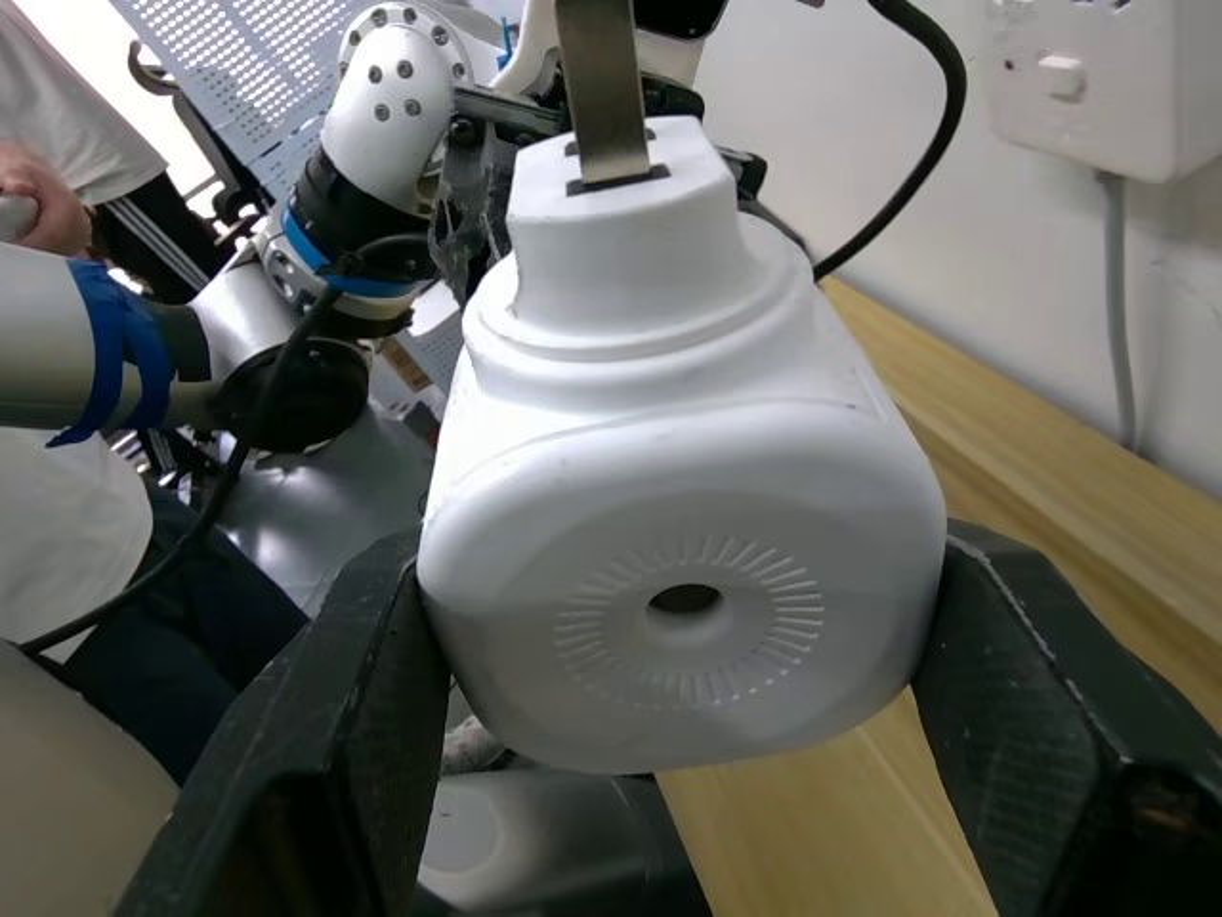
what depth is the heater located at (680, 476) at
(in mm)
69mm.

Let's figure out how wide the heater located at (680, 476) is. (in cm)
5cm.

